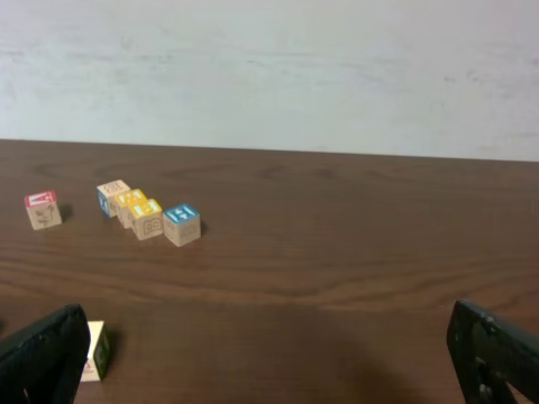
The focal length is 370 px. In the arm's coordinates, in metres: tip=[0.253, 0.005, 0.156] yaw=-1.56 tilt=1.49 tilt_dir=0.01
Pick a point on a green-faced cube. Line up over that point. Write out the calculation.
Green-faced cube: at (98, 357)
Going straight down, the gripper lands: below the image
Error right in the image ≈ -0.110 m
Error up in the image ≈ 0.098 m
Image right, in the arm's axes = (cos(yaw), sin(yaw)) = (cos(-1.56), sin(-1.56)) = (0.011, -1.000)
Image up, in the arm's axes = (-sin(yaw), cos(yaw)) = (1.000, 0.011)
Move = error right × image right + error up × image up = -0.110 × (0.011, -1.000) + 0.098 × (1.000, 0.011) = (0.097, 0.111) m
Goal = tip + move = (0.253, 0.005) + (0.097, 0.111) = (0.350, 0.116) m
Distance to move = √(0.097² + 0.111²) = 0.147 m
Lined up to begin with (within 0.02 m)? 0.147 ≥ 0.02, so no
